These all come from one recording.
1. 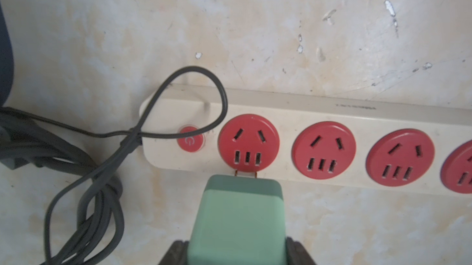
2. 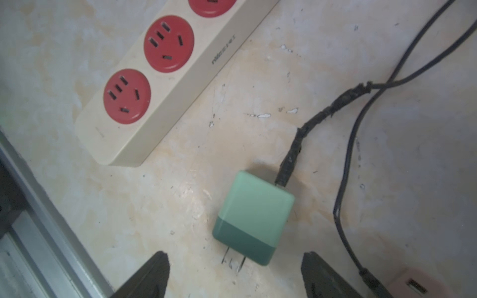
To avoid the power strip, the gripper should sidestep right.
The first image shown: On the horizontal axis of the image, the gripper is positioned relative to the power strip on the left.
